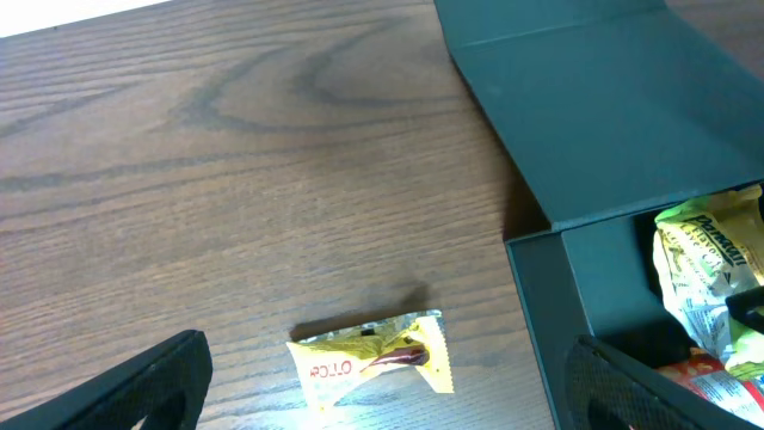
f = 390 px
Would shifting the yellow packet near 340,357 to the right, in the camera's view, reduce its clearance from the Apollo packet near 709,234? Yes
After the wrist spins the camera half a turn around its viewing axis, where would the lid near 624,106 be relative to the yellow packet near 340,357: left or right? Left
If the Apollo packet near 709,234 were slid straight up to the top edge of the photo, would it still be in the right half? Yes
